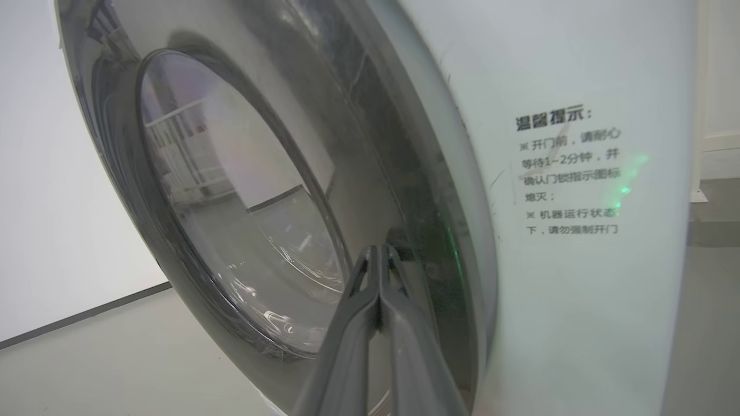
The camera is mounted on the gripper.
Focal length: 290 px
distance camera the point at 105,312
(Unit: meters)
around 1.023 meters
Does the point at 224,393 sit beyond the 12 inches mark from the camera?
yes
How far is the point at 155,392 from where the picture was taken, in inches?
around 29.3 inches
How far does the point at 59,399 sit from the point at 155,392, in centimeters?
around 27.1 centimeters
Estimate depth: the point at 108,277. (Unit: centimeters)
around 100.9 centimeters
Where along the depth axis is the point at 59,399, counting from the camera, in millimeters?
around 713 millimeters
